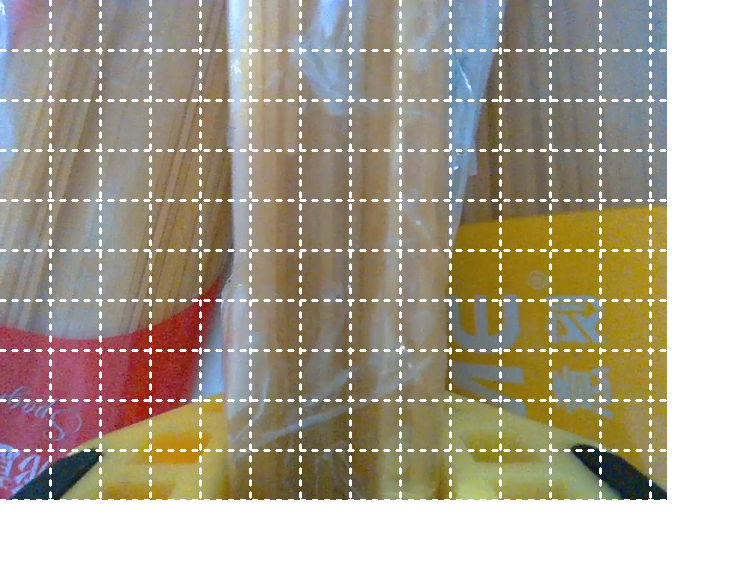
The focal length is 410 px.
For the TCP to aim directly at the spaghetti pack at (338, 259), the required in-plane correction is 0 millimetres to the right and 44 millimetres up.
